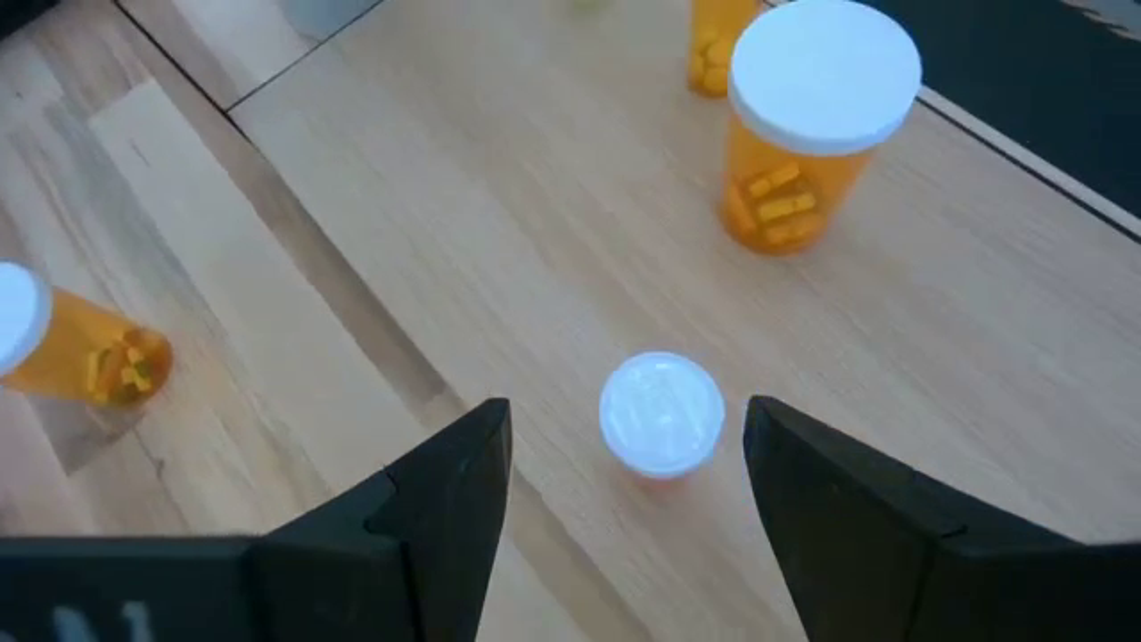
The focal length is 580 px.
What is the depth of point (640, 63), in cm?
23.3
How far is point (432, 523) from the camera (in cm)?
6.6
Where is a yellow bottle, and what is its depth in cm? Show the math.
Location: (81, 355)
Edge pixels: (48, 394), (91, 304)
Size in pixels = √((91 − 48)² + (394 − 304)²) = 100 px
Actual size ≈ 3.7 cm
Depth = focal length × actual size / size in pixels = 580 × 3.7 / 100 = 21.5 cm
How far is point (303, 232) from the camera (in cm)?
28.0
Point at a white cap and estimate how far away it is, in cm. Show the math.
Location: (826, 68)
Edge pixels: (731, 77), (920, 77)
Size in pixels = 920 − 731 = 189 px
Actual size ≈ 4.4 cm
Depth = focal length × actual size / size in pixels = 580 × 4.4 / 189 = 13.5 cm
